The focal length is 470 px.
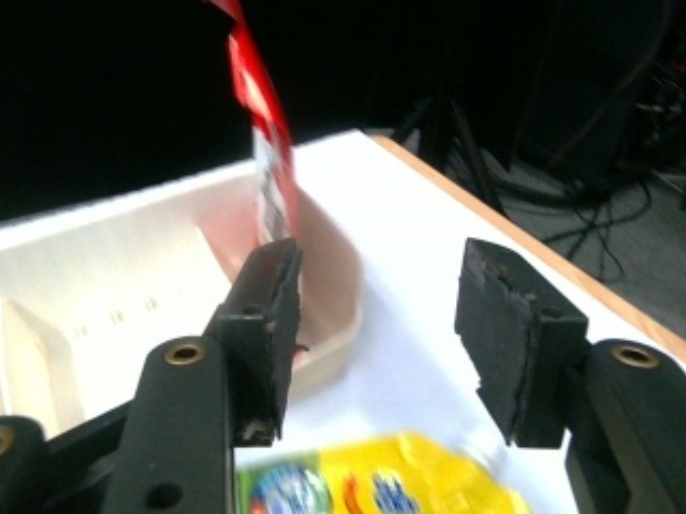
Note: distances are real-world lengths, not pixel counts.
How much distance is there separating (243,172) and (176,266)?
3.40 inches

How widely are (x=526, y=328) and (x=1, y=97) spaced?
51.69 inches

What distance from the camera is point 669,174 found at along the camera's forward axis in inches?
66.21

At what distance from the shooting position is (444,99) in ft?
4.753

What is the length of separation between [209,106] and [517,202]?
1.019 metres

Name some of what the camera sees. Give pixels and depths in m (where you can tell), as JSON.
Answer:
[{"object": "red pouch", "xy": [269, 150]}, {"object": "tray", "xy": [93, 311], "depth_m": 0.328}, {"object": "yellow pouch", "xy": [395, 482], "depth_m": 0.248}]

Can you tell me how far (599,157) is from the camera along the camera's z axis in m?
1.399

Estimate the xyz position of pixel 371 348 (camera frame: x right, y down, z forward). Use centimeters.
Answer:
(2.1, 6.5, 33.4)

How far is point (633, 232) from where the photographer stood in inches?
57.24

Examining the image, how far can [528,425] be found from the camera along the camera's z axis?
0.077 metres

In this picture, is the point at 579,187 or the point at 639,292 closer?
the point at 639,292

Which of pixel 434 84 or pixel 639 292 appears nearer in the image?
pixel 639 292

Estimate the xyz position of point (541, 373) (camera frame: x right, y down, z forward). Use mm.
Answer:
(31, 18, 74)

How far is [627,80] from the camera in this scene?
3.901 ft

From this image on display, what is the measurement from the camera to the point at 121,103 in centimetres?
116.7

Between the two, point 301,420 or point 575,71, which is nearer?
point 301,420

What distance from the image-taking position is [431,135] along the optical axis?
1.519 metres

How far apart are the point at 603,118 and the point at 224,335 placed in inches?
58.38
